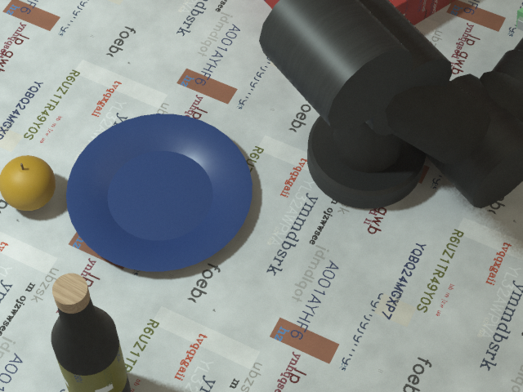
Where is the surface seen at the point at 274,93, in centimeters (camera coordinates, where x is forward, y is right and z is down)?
(139.9, 1.5, -12.1)

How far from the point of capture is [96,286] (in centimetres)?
126.6

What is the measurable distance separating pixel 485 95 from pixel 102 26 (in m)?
0.479

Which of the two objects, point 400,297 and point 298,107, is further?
point 298,107

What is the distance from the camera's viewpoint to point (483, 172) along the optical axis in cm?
124.3

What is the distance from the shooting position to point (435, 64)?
1.148 meters

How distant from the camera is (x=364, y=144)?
1.256 meters

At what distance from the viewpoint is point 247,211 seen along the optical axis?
4.254 feet

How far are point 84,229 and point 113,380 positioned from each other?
220 millimetres

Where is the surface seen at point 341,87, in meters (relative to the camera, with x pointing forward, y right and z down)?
(1.066, 0.072, -0.097)

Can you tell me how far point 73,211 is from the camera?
1.297m

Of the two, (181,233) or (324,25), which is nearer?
(324,25)

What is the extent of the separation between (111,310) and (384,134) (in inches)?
13.41

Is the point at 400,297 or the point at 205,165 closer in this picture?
the point at 400,297

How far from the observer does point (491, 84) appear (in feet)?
4.239

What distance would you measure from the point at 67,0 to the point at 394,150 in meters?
0.472

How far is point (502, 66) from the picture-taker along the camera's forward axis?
1312 mm

